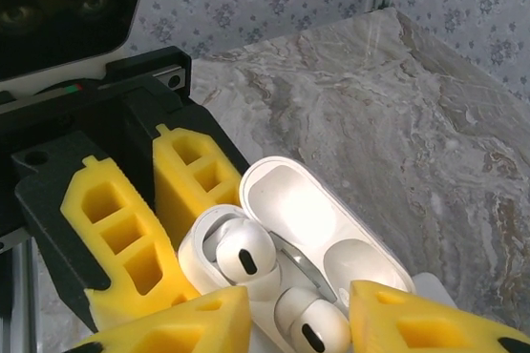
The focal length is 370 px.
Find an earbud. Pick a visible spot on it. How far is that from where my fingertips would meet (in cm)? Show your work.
Where the fingertips would meet: at (298, 300), depth ≈ 9.3 cm
Earbud: at (317, 328), depth ≈ 9.3 cm
Ahead = object depth − fingertip depth = 9.3 − 9.3 = 0.0 cm
Right of the fingertips ≈ 0.5 cm
Down from the fingertips ≈ 0.7 cm
Total distance = √(ahead² + right² + down²) = √(0.0² + 0.5² + 0.7²) = 0.9 cm
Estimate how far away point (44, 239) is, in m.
0.100
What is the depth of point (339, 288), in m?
0.103
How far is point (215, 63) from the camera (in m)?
0.656
